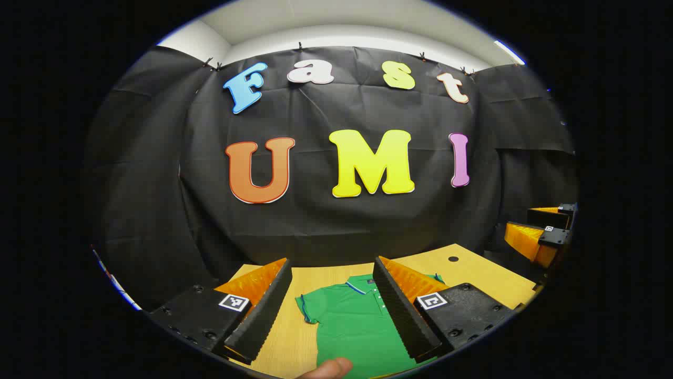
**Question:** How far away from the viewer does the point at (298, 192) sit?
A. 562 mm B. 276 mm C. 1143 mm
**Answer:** A

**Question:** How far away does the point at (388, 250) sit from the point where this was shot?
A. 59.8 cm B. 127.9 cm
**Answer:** A

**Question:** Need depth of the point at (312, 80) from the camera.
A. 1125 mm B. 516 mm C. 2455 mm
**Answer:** B

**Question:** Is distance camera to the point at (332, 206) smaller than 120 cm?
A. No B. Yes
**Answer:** B

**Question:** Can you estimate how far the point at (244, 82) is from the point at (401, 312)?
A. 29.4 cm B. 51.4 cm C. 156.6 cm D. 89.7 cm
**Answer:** D

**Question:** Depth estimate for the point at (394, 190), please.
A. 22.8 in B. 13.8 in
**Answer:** A

